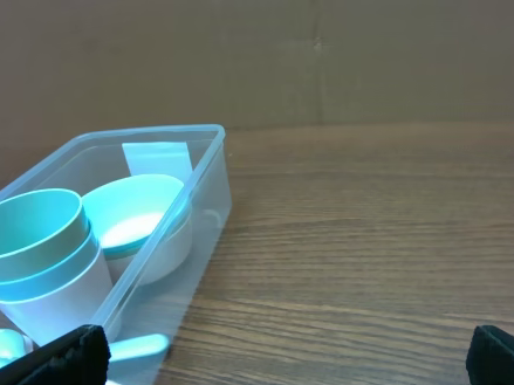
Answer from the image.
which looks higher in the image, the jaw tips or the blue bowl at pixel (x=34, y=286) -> The blue bowl at pixel (x=34, y=286) is higher in the image.
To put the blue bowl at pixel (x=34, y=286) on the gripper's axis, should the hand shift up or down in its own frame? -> It's down.
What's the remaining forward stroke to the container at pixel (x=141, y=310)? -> Still 4.9 inches.
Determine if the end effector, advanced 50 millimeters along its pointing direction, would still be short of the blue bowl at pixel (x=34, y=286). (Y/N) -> Y
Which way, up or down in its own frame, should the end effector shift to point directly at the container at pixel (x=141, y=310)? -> You'd move down.
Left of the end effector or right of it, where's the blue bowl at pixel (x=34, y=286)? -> It's left for the blue bowl at pixel (x=34, y=286).
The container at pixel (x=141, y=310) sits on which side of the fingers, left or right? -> Left, no doubt.
